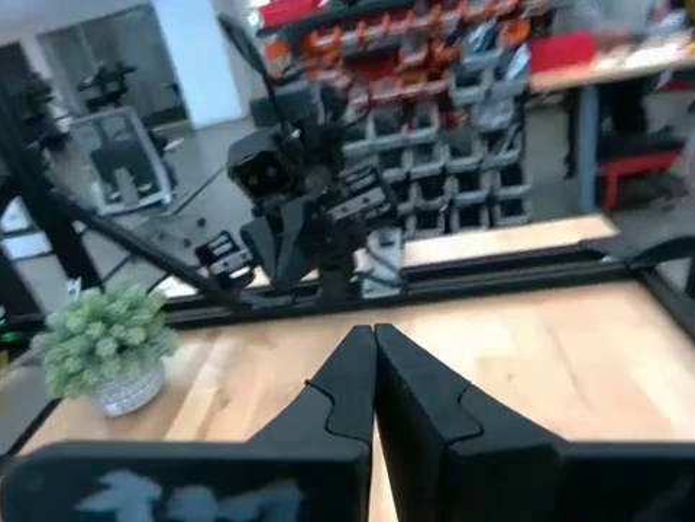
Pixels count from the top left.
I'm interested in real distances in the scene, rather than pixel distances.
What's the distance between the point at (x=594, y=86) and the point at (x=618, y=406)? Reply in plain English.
The point at (x=618, y=406) lies at a distance from the point at (x=594, y=86) of about 2.11 m.
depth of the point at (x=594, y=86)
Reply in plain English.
The point at (x=594, y=86) lies at roughly 2.12 m from the camera.
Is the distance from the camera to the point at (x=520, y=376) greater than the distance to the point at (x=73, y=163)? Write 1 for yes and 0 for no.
0
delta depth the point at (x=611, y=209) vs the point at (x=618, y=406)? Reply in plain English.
The range offset of the point at (x=611, y=209) beyond the point at (x=618, y=406) is 1.95 m.
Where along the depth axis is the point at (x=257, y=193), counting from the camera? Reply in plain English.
From the lens, the point at (x=257, y=193) is about 0.42 m away.
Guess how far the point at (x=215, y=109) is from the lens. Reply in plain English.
The image puts the point at (x=215, y=109) at a depth of 4.95 m.
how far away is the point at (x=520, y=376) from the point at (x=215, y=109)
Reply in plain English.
The vector from the point at (x=215, y=109) to the point at (x=520, y=376) has a length of 5.07 m.
